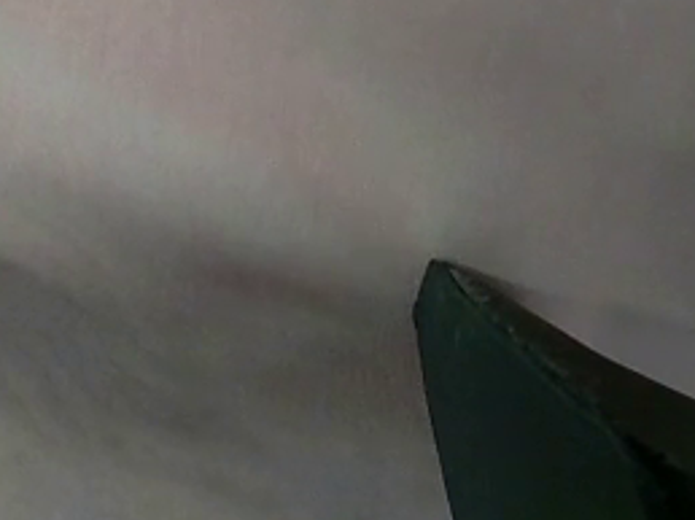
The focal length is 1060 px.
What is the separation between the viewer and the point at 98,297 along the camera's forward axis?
162 millimetres

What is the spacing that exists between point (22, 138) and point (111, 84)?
0.018 metres

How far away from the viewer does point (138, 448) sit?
17.1 centimetres

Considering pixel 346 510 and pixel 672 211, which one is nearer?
pixel 672 211

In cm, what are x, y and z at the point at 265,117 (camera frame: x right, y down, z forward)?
(-1.2, -2.0, 14.7)

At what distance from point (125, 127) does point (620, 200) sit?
2.70 inches

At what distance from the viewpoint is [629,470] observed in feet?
0.289

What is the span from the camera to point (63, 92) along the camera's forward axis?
0.150m

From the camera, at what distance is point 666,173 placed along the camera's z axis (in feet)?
0.464

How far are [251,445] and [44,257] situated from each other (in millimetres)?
44

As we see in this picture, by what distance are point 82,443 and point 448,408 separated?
65mm

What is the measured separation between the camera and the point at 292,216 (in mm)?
152

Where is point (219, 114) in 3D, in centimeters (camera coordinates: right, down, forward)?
(-1.8, -2.1, 14.8)

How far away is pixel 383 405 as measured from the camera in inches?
6.31

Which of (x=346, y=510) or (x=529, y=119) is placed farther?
(x=346, y=510)

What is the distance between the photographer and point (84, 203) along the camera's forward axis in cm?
15.7

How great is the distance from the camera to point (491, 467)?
12.4cm

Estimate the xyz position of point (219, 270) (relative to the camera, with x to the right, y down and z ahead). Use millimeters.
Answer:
(-19, 2, 157)

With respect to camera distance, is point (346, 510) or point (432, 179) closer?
point (432, 179)

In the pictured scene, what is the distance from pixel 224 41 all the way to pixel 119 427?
2.60 inches
